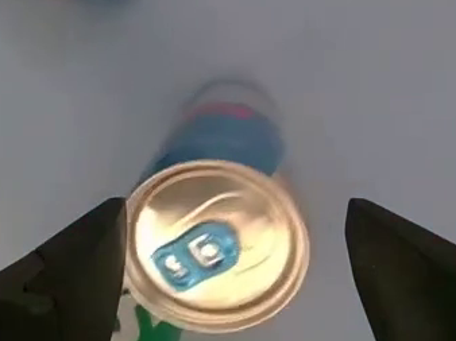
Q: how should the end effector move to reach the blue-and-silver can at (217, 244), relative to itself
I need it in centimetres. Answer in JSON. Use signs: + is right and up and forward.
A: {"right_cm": -1, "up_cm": -1, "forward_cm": 0}
